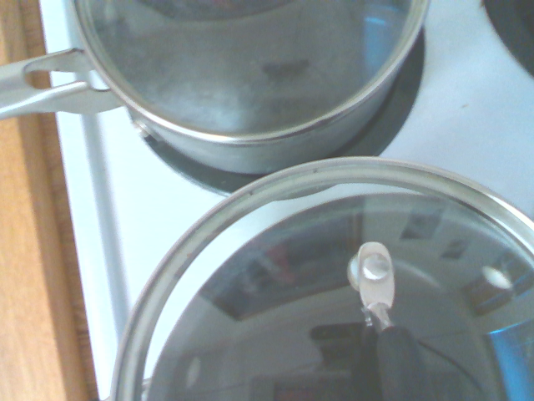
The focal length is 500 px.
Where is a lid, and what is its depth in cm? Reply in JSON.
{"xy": [225, 67], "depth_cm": 22.4}
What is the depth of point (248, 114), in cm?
22.0
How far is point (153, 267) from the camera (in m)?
0.31
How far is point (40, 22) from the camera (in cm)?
33.2
